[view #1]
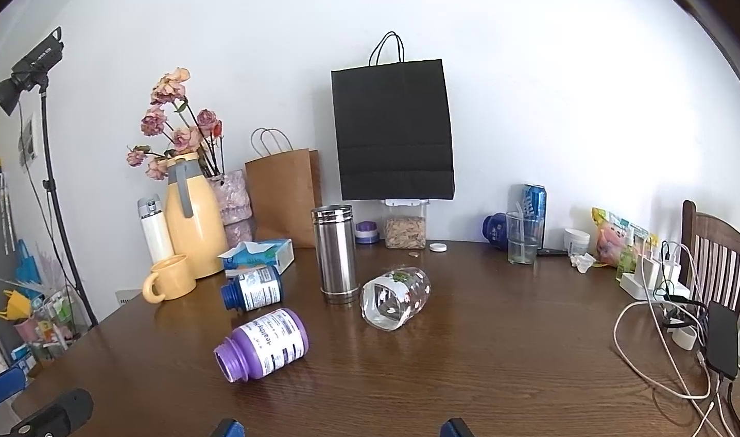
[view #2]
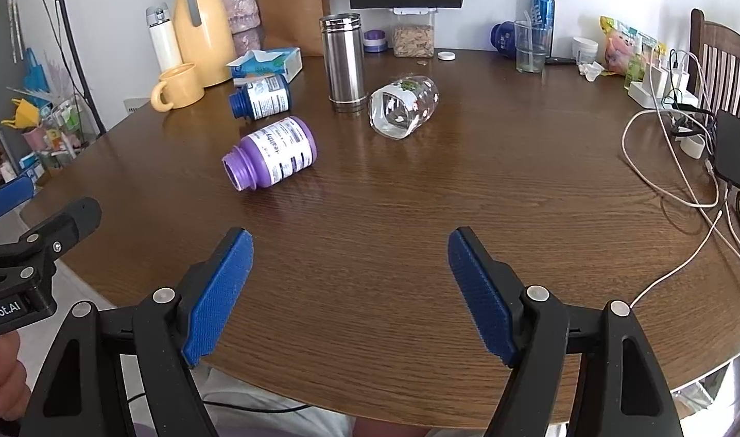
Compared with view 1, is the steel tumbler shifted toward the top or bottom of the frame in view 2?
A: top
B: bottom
A
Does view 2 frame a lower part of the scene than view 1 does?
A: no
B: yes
B
